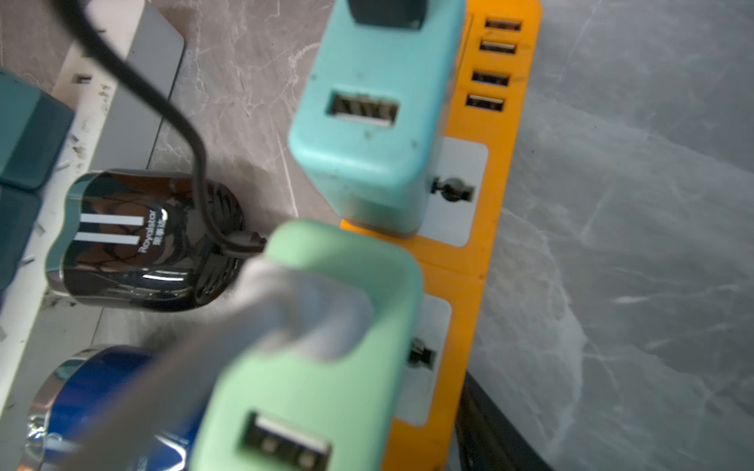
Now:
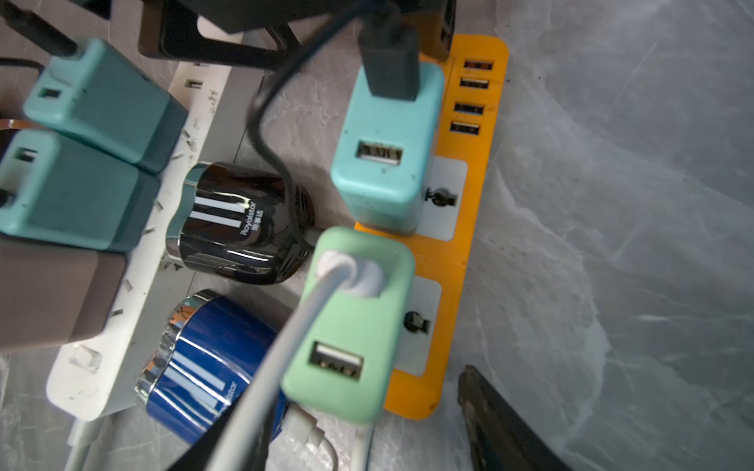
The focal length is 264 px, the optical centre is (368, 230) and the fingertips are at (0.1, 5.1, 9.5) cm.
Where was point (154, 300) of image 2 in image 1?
[42, 347]
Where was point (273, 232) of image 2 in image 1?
[189, 244]
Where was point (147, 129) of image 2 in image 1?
[11, 137]
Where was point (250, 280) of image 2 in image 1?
[166, 307]
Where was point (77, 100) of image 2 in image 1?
out of view
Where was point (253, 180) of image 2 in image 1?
[153, 184]
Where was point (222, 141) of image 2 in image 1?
[126, 145]
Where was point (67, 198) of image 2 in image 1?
out of view
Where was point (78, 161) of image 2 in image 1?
out of view
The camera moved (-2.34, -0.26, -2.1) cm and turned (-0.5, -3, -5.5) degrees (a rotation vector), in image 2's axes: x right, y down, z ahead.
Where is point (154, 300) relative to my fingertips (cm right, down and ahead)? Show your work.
In image 1: (42, 347)
Lens distortion: small
Corrected for the turn = (42, 347) rotated by (0.5, 3, 5.5) degrees = (67, 308)
Disparity in x = 67 - 154 = -87 px
Pixels from centre = 67 - 368 = -301 px
Depth = (focal length × move right - pixels from centre × move ahead) / disparity = (264 × (-2.34) - (-301) × (-2.1)) / (-87) = (-617.76 - 632.1) / (-87) = -1249.86 / (-87) = 14.4 cm
Right of the camera ≈ -11.7 cm
Down from the camera ≈ 3.6 cm
From the fingertips = (right, down, depth) - fingertips = (-11.7, 3.6, 14.4) - (0.1, 5.1, 9.5) = (-11.8, -1.5, 4.9) cm
Would the fingertips close on that exact spot? no
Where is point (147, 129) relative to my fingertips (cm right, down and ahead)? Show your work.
In image 1: (11, 137)
Lens distortion: small
Corrected for the turn = (11, 137) rotated by (0.5, 3, 5.5) degrees = (56, 109)
Disparity in x = 56 - 147 = -91 px
Pixels from centre = 56 - 368 = -312 px
Depth = (focal length × move right - pixels from centre × move ahead) / disparity = (264 × (-2.34) - (-312) × (-2.1)) / (-91) = (-617.76 - 655.2) / (-91) = -1272.96 / (-91) = 14.0 cm
Right of the camera ≈ -11.8 cm
Down from the camera ≈ -5.0 cm
From the fingertips = (right, down, depth) - fingertips = (-11.8, -5.0, 14.0) - (0.1, 5.1, 9.5) = (-11.9, -10.1, 4.5) cm
Would the fingertips close on that exact spot? no
